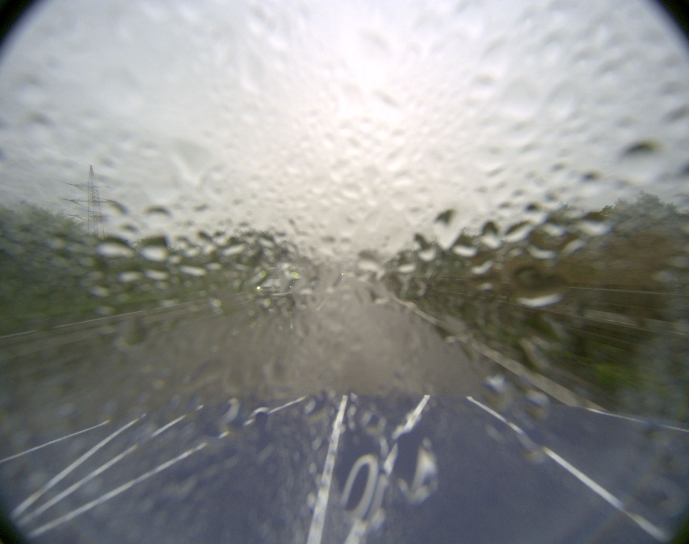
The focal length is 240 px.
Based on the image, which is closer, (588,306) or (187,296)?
(588,306)

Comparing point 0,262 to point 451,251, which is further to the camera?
point 451,251

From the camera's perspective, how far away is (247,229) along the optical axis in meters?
56.5

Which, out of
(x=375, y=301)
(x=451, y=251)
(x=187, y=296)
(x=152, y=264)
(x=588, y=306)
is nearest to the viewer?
(x=588, y=306)

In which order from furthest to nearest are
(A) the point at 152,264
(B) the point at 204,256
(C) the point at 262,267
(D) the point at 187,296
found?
1. (C) the point at 262,267
2. (B) the point at 204,256
3. (A) the point at 152,264
4. (D) the point at 187,296

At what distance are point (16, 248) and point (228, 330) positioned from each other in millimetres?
16707

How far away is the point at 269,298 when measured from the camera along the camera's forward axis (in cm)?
1147

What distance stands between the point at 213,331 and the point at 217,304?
7.65m

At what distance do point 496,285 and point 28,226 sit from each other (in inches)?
960

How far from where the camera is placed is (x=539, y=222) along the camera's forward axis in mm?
39363

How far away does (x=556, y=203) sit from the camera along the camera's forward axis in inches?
1494

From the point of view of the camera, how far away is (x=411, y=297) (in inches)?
490

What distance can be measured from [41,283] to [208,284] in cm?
1461

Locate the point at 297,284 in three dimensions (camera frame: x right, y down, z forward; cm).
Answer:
(-248, 51, 1235)

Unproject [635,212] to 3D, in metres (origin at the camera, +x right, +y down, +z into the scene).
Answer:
(30.88, -6.59, 25.82)

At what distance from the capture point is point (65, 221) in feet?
51.6

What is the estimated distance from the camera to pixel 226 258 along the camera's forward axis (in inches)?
1640

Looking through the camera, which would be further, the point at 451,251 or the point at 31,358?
the point at 451,251

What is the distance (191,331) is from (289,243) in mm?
72186

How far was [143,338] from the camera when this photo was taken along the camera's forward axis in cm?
650

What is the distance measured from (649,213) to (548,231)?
37.8ft

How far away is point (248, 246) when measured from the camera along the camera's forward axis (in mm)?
53105

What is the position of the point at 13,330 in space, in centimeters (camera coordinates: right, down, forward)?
(-1632, 275, 1190)
